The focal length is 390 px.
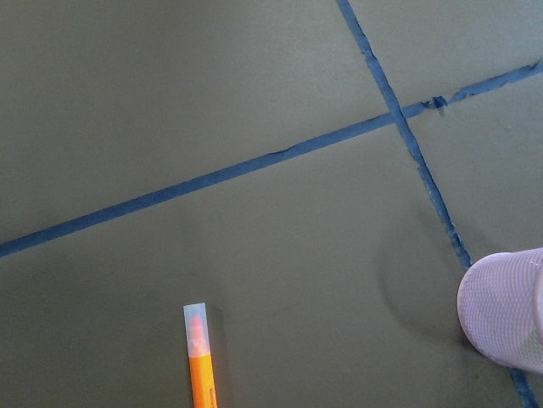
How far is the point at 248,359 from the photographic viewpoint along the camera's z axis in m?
0.28

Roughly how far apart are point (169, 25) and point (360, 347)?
0.31 m

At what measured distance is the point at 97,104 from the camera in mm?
330

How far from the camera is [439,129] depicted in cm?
32.3

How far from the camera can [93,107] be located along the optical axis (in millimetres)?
330

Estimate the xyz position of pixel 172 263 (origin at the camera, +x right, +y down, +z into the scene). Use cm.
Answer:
(-7.6, 4.4, 30.1)

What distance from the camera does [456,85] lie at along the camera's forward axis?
33.2 centimetres

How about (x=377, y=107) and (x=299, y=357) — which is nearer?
(x=299, y=357)

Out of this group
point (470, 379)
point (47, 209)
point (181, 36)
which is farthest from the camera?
point (181, 36)

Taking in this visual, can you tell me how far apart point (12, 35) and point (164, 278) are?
257 millimetres

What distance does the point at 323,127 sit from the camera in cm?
32.4

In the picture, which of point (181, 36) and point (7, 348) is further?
point (181, 36)

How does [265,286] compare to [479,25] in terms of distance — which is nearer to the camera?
[265,286]

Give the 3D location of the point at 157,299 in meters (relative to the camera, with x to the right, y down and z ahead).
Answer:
(-0.086, 0.070, 0.295)

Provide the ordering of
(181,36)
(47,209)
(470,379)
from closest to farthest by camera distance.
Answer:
(470,379) < (47,209) < (181,36)

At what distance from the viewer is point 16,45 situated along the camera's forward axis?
0.34 m

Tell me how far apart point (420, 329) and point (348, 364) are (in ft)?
0.19

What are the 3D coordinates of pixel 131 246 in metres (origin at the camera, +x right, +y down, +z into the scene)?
(-0.108, 0.031, 0.304)

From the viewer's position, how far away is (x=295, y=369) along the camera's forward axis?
0.28 m

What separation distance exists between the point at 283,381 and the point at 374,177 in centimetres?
16.8

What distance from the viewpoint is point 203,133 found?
1.062 feet

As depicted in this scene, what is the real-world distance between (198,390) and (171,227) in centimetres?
11.9

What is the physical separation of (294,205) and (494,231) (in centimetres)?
15.5
